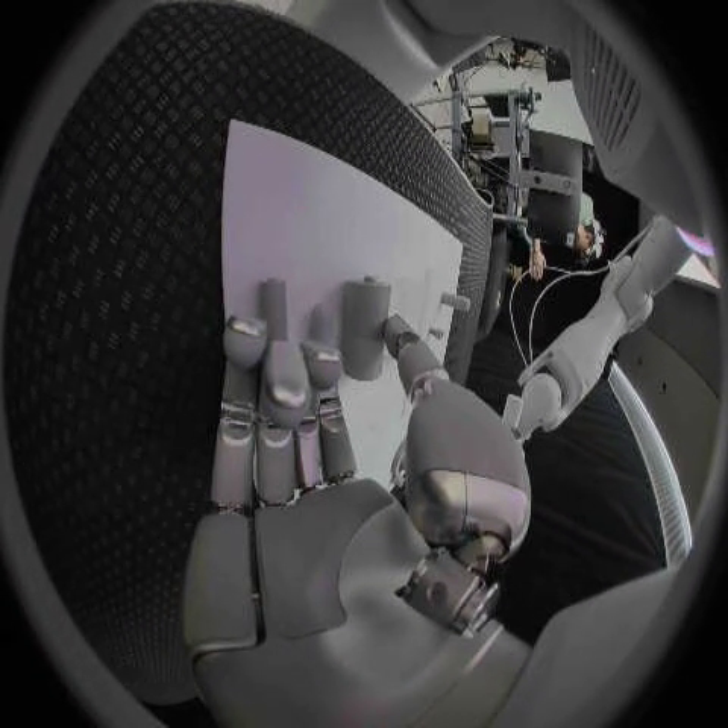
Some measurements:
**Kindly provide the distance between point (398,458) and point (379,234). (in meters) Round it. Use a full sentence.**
The 3D distance between point (398,458) and point (379,234) comes to 0.27 meters.

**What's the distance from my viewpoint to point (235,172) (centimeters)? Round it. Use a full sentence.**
From the viewpoint of this photo, point (235,172) is 8 centimeters away.

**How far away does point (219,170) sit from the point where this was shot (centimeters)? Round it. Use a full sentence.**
The depth of point (219,170) is 7 centimeters.

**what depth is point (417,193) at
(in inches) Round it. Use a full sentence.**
The distance between the lens and point (417,193) is 8 inches.

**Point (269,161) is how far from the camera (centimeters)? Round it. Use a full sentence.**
From the lens, point (269,161) is about 9 centimeters away.

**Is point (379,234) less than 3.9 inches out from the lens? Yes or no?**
No.

